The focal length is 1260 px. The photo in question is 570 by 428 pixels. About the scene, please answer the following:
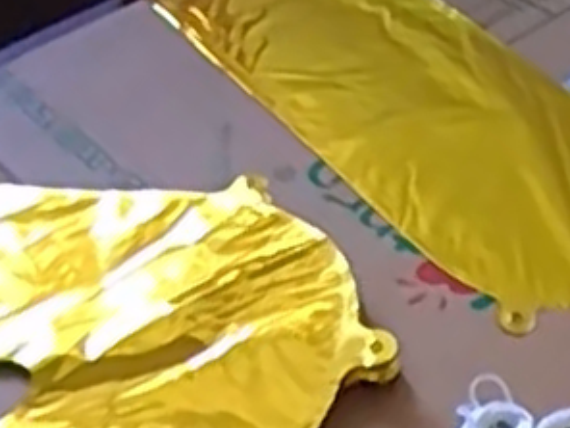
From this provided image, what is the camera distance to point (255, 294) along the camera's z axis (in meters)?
0.508

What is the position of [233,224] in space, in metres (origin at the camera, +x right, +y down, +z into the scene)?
(-0.021, 0.004, 0.534)

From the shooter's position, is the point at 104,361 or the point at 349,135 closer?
the point at 104,361

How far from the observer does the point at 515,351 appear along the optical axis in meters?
0.499

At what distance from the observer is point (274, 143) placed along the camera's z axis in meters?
0.598

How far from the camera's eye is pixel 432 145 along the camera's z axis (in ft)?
1.942

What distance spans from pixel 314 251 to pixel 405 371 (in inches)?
2.40

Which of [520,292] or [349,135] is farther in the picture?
[349,135]

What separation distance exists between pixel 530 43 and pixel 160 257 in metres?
0.244

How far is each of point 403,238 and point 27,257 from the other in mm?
160

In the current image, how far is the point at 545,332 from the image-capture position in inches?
19.94

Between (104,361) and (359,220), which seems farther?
(359,220)

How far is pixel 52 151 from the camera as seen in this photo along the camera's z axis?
610 millimetres

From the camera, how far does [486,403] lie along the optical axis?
1.552ft

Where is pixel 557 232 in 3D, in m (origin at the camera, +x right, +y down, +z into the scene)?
(0.117, 0.008, 0.542)

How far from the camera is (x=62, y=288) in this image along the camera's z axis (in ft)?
1.713

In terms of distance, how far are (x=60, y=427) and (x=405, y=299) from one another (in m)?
0.147

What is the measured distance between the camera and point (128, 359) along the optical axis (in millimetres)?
492

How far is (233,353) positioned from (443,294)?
0.094 metres

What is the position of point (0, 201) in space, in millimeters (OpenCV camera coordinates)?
(-125, -6, 562)

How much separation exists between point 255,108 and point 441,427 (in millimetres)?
203
